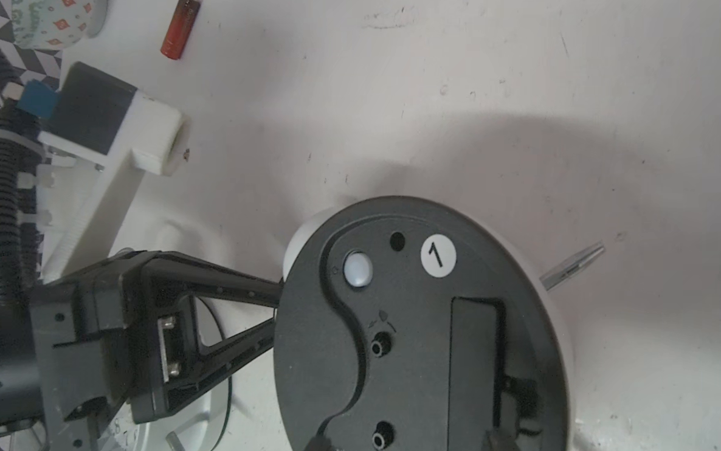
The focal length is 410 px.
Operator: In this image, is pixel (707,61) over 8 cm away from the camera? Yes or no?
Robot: yes
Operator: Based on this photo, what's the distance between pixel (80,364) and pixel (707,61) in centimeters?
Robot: 25.0 cm
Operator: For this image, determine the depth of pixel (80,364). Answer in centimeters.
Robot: 16.2 cm
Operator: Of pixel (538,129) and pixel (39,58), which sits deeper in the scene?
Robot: pixel (39,58)
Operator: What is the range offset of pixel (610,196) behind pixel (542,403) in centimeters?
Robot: 3.9 cm
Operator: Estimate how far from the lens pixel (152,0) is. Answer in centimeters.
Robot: 38.4 cm
